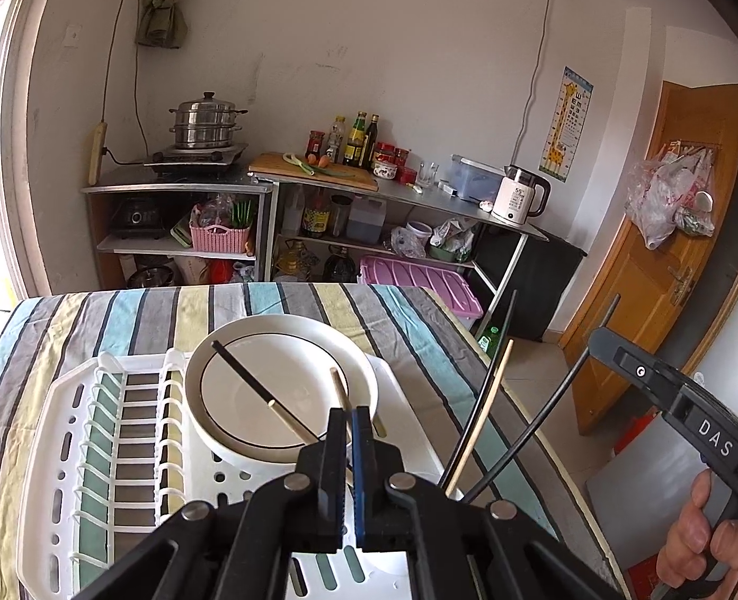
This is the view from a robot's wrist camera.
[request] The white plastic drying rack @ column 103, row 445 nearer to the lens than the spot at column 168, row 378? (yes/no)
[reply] yes
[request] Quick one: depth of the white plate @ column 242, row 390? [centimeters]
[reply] Maybe 23.1 cm.
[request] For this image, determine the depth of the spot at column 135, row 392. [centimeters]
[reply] The camera is 25.8 cm from the spot at column 135, row 392.
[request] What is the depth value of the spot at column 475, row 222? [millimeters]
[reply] The spot at column 475, row 222 sits about 1413 mm away.
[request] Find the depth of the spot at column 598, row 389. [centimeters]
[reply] That's 132.7 cm.
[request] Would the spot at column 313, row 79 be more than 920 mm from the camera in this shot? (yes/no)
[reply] yes
